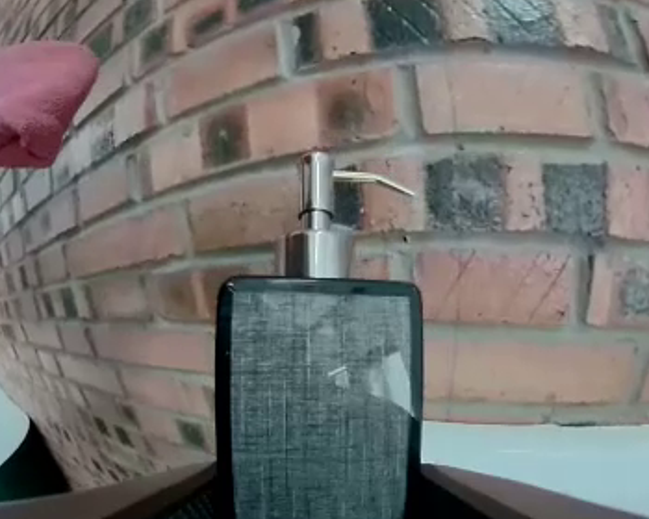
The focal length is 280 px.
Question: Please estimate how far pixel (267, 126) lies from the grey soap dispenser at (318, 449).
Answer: roughly 21.0 centimeters

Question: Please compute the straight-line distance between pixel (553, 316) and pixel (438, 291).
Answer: roughly 8.4 centimeters

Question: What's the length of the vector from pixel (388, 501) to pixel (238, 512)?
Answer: roughly 4.3 centimeters

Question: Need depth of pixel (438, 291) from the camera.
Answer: roughly 18.3 centimeters

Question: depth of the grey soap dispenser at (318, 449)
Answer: roughly 6.0 centimeters

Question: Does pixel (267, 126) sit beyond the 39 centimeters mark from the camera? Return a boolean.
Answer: false

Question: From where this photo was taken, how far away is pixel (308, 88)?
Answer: roughly 19.1 centimeters

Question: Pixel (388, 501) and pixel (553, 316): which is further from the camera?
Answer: pixel (553, 316)

